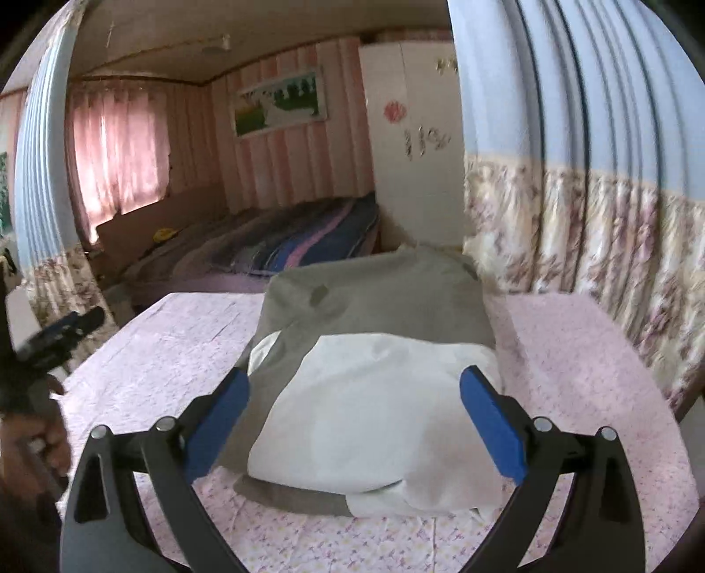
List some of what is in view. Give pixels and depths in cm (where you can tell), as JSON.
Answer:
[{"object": "white panel", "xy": [375, 419], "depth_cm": 18.2}, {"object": "floral curtain", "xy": [595, 229]}, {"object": "grey garment", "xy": [375, 304], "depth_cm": 31.7}]

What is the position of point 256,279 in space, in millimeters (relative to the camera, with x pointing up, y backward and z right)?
(52, -1421, -530)

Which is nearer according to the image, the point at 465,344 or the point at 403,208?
the point at 465,344

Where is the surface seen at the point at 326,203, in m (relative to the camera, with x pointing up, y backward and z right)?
(0.908, -2.788, -0.282)

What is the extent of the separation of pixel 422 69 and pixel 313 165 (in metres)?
1.712

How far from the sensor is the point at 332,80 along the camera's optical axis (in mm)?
2472

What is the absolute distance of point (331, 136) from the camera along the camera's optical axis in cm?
282.1

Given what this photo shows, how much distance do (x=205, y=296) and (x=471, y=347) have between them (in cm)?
58.8

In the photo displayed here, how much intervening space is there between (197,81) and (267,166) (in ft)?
5.875

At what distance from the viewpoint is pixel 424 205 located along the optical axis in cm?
242.3

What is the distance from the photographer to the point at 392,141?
2212mm

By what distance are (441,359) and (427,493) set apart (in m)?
0.122

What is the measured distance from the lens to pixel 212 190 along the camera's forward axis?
318.7cm

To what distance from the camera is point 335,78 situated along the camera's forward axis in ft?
8.045

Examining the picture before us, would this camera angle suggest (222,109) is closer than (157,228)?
No

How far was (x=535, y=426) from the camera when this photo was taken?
0.062 m

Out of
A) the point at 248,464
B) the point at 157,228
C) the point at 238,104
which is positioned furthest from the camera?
the point at 238,104

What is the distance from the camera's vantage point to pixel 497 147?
356 mm
